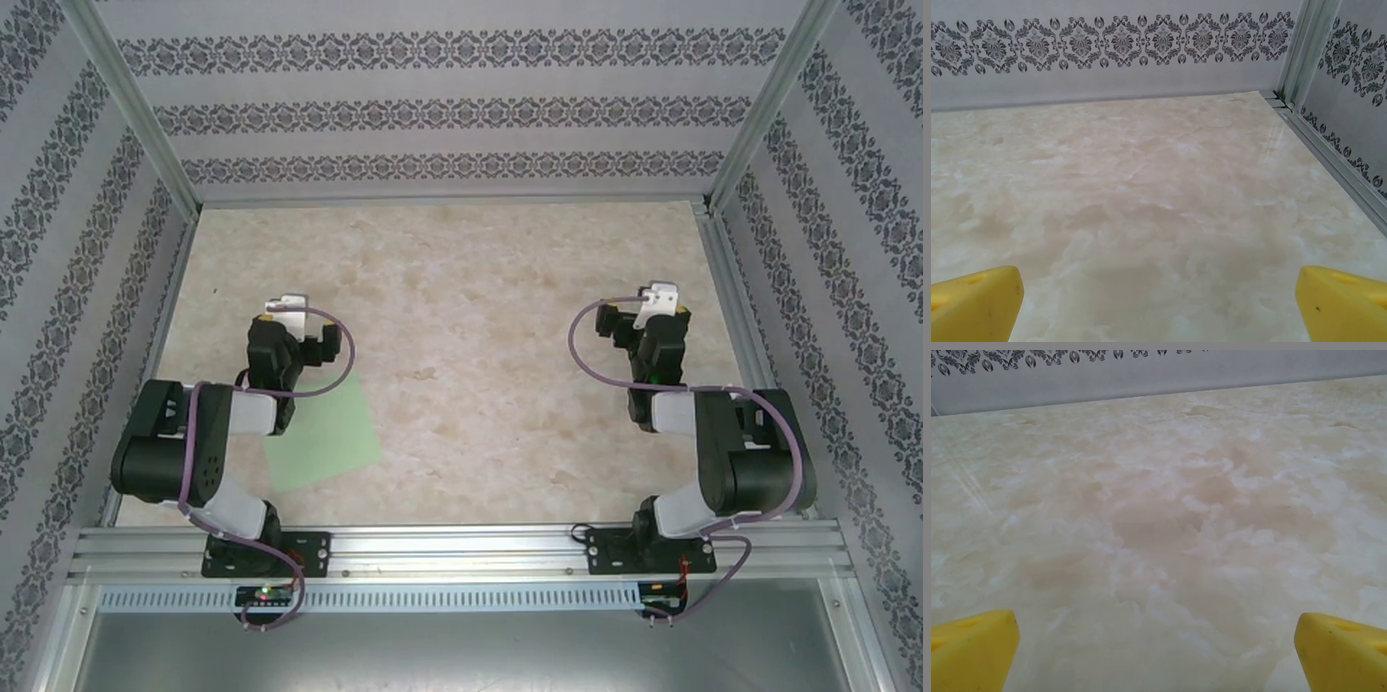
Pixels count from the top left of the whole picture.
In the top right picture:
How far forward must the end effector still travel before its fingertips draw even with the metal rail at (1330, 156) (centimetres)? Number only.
24.7
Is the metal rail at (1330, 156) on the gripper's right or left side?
right
